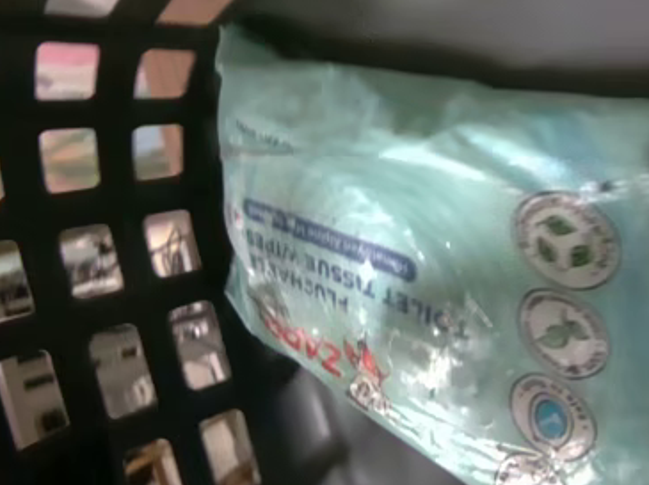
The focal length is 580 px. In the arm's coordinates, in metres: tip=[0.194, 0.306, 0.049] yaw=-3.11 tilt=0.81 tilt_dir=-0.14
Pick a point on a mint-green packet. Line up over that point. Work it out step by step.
Mint-green packet: pixel (527, 258)
Going straight down, the gripper lands at: (429, 421)
Error right in the picture ~ 0.016 m
Error up in the picture ~ 0.036 m
Picture right, in the arm's axes = (cos(yaw), sin(yaw)) = (cos(-3.11), sin(-3.11)) = (-1.000, -0.032)
Picture up, in the arm's axes = (-sin(yaw), cos(yaw)) = (0.032, -1.000)
Move = error right * picture right + error up * picture up = 0.016 * (-1.000, -0.032) + 0.036 * (0.032, -1.000) = (-0.015, -0.037) m
New position = tip + move = (0.194, 0.306) + (-0.015, -0.037) = (0.179, 0.269) m
Length of the move = sqrt((-0.015)**2 + (-0.037)**2) = 0.040 m
Lined up already (within 0.02 m)? 0.040 >= 0.02, so no
